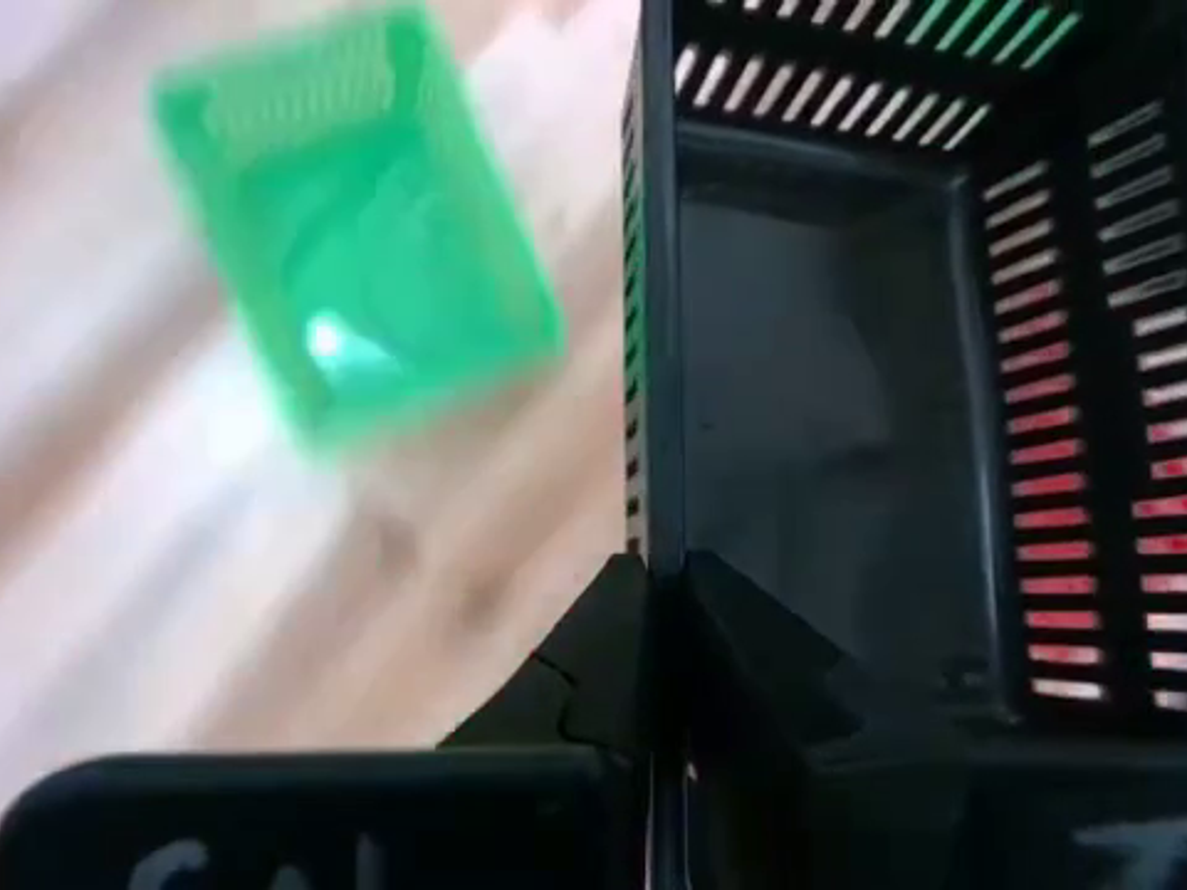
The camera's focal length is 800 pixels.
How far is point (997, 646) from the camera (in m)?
0.18
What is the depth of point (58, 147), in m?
0.35
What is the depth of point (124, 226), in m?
0.35
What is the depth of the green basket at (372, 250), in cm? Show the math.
Physical size: about 12.4 cm
Edges: (222, 276), (490, 160)
Apparent size = sqrt((490 - 222)^2 + (276 - 160)^2) = 292 px
Distance from the camera = focal length * physical size / apparent size = 800 * 12.4 / 292 = 34.0 cm
